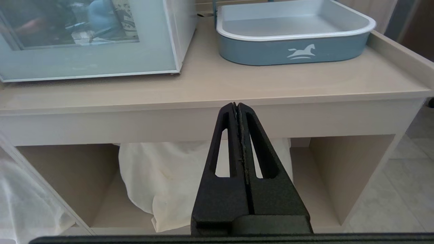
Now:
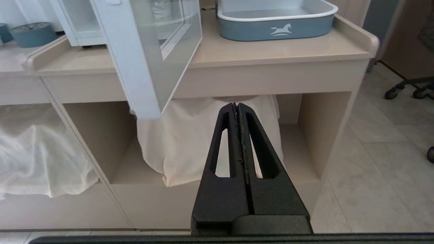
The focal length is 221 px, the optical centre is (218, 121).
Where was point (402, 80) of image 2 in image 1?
hidden
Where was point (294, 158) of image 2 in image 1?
[307, 193]
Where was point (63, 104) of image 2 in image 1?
[16, 147]
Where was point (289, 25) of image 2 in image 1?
[313, 46]
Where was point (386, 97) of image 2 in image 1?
hidden
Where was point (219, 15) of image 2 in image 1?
[218, 29]
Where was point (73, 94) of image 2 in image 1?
[27, 136]
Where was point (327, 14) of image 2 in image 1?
[362, 31]
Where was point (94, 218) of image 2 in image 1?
out of view
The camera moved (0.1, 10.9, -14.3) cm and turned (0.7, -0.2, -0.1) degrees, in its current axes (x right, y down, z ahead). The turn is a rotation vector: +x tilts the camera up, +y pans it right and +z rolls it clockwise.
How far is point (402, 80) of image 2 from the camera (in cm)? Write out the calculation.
Same point in image 1: hidden, so can't triangulate
Depth ≈ 182.5 cm
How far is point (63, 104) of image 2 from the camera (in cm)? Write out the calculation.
Same point in image 1: (16, 147)
Lens distortion: small
With the camera's turn undone = (16, 147) rotated by (-0.7, 0.2, 0.1) degrees = (17, 149)
Shift in x = 17 - 63 = -46 px
Pixels from centre = 17 - 218 = -201 px
Depth = (focal length * move right - pixels from centre * move ahead) / shift = (221 * 0.1 - (-201) * (-14.3)) / (-46) = (22.1 - 2874.3) / (-46) = -2852.2 / (-46) = 62.0 cm
